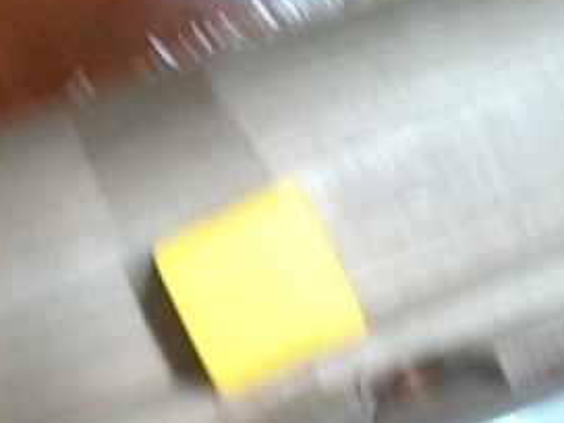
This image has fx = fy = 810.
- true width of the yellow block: 2.2 inches
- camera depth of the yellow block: 10.7 inches
